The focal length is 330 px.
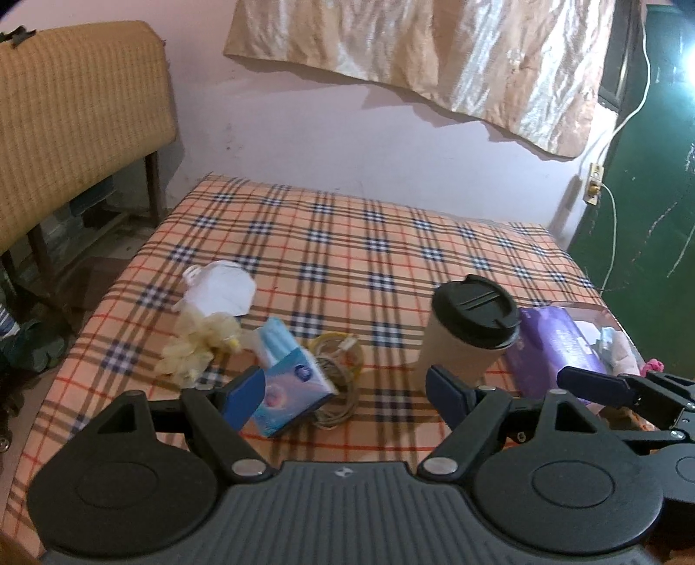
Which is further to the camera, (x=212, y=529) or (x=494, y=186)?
(x=494, y=186)

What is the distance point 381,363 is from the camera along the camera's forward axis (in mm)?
357

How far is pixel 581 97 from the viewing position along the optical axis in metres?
0.756

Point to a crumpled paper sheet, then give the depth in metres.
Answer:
[435,57], 0.768 metres

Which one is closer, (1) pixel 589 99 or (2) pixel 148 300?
(2) pixel 148 300

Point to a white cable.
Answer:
[614,235]

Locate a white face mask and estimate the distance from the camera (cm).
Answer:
[220,289], 33.5 cm

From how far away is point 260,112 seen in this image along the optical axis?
0.921m

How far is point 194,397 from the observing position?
8.9cm

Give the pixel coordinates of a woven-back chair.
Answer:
(78, 131)

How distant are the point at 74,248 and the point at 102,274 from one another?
28.9 centimetres

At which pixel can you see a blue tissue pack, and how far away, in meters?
(287,383), 0.264 meters

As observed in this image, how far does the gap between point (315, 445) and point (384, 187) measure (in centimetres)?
97.7

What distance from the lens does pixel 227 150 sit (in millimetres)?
1005

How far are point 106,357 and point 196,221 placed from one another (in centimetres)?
29.6

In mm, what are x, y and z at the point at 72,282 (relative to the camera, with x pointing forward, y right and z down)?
(859, -986, -54)

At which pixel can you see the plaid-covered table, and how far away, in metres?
(348, 244), 0.521 metres

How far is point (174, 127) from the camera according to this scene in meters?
0.797

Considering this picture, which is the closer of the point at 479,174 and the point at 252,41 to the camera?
the point at 252,41

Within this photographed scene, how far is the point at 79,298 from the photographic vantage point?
82.3 centimetres

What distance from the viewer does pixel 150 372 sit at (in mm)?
283

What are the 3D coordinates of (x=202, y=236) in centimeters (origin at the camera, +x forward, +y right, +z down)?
(47.0, -22.7, -9.6)

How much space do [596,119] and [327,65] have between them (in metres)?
1.004
